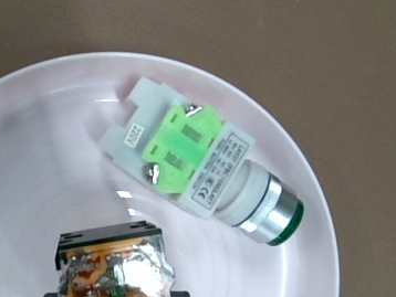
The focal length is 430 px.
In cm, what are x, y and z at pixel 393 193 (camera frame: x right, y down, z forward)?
(9.2, 2.2, 21.6)

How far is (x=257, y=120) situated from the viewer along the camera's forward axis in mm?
177

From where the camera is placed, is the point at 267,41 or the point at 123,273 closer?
the point at 123,273

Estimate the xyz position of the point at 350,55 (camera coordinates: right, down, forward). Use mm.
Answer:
(70, -43, 210)

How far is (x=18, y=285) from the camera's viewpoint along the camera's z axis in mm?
158

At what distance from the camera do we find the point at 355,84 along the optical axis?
0.210m

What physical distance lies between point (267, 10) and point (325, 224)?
97mm

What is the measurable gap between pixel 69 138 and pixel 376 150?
143 mm

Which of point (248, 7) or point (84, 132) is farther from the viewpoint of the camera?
point (248, 7)

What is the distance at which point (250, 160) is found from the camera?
17.3 cm

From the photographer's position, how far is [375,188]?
0.698 ft

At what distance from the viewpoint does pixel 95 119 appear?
0.547 ft

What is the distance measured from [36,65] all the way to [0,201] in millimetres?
54

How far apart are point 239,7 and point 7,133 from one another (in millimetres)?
113

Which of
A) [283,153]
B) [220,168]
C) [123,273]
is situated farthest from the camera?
[283,153]

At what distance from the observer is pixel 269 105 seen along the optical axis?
19.7 centimetres

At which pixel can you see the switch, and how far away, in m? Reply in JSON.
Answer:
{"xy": [116, 296], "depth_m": 0.128}

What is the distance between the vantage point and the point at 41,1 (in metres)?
0.167
